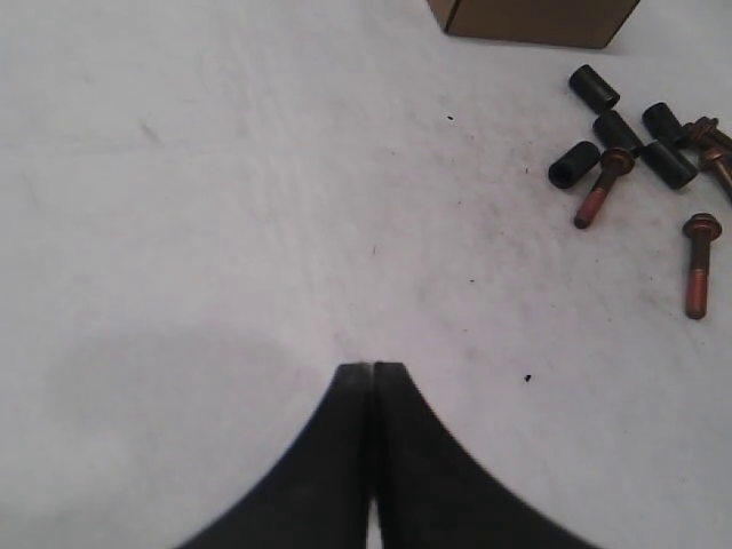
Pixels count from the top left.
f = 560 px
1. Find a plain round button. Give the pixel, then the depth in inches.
not in view
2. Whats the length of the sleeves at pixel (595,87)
1.4 inches
